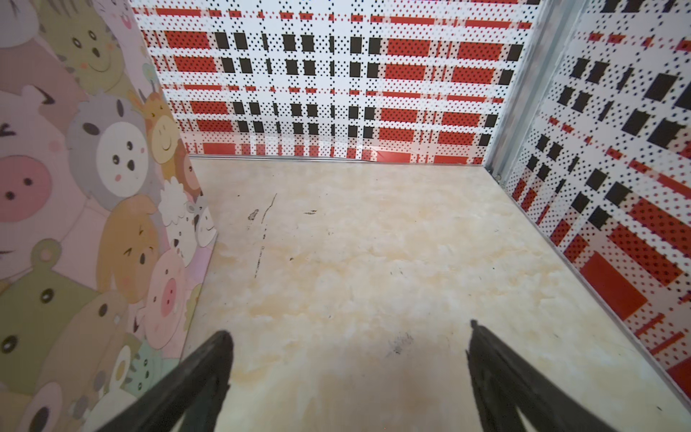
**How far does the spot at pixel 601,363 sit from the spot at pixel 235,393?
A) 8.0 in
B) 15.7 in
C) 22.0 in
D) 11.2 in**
D

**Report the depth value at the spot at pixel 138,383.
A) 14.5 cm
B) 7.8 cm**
A

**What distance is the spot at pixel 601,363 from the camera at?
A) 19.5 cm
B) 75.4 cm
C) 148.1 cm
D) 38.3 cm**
A

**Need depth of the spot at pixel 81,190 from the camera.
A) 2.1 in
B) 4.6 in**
B

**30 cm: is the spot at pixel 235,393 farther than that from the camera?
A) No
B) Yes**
A

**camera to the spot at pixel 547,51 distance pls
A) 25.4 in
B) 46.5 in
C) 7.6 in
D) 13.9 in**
D

